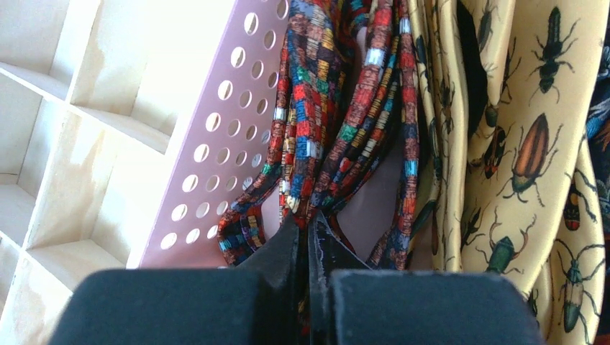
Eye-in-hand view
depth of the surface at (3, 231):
229 mm
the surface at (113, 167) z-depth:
247 mm
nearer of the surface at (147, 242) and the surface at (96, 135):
The surface at (147, 242)
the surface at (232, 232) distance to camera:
169 mm
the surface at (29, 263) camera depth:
219 mm
